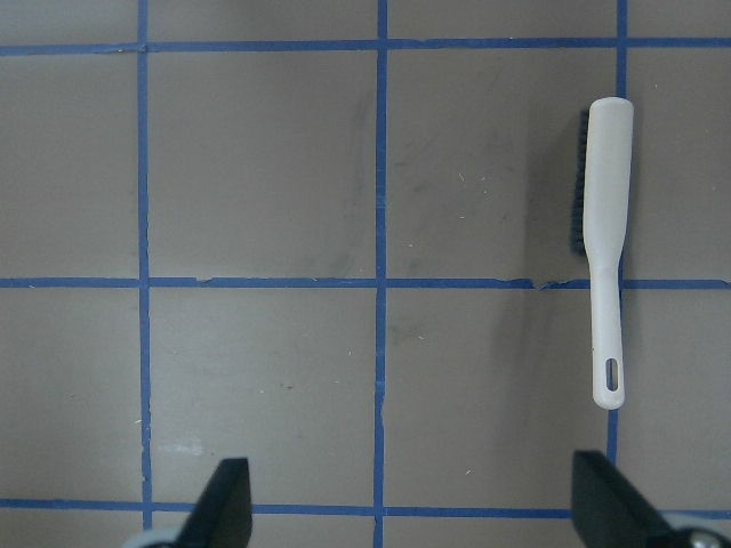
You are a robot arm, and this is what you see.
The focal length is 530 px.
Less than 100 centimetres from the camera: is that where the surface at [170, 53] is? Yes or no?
Yes.
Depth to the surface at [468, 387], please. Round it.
Approximately 54 centimetres.
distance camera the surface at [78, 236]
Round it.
Approximately 55 centimetres.
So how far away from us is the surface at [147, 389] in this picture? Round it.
Approximately 55 centimetres.
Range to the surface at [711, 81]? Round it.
Approximately 52 centimetres.
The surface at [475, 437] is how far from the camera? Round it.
Approximately 55 centimetres.
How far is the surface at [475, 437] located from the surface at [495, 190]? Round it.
Approximately 25 centimetres.
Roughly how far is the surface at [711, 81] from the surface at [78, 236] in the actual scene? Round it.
Approximately 65 centimetres.
